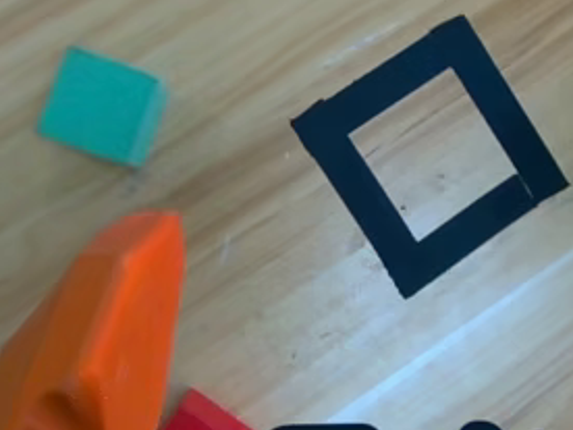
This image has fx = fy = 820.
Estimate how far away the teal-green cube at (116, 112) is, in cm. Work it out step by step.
Actual span ≈ 4.5 cm
Edges: (52, 89), (156, 126)
Span in pixels = sqrt((156 - 52)^2 + (126 - 89)^2) = 110 px
Distance from the camera = focal length * actual span / span in pixels = 820 * 4.5 / 110 = 33.5 cm
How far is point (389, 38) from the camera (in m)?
0.402
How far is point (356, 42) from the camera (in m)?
0.400
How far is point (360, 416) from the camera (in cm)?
39.4
